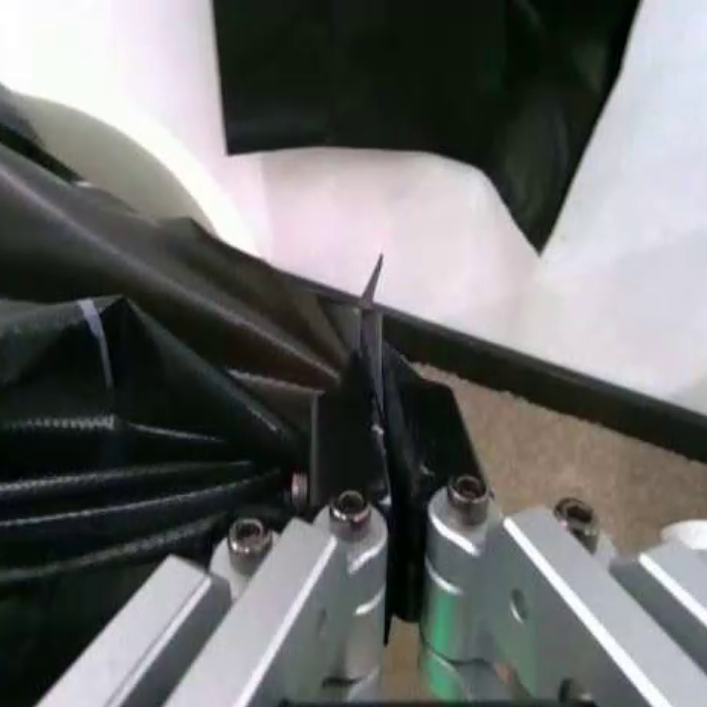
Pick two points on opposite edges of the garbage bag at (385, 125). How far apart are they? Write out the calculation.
Actual span ≈ 27.1 cm
Edges: (225, 125), (593, 125)
Span in pixels = 593 - 225 = 368 px
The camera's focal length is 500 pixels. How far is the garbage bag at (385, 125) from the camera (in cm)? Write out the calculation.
Depth = focal length * actual span / span in pixels = 500 * 27.1 / 368 = 36.8 cm
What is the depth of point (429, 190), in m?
0.447
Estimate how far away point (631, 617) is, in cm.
6.4
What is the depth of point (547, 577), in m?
0.070
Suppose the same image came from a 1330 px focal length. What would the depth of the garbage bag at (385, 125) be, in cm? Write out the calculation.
Depth = focal length * actual span / span in pixels = 1330 * 27.1 / 368 = 97.9 cm
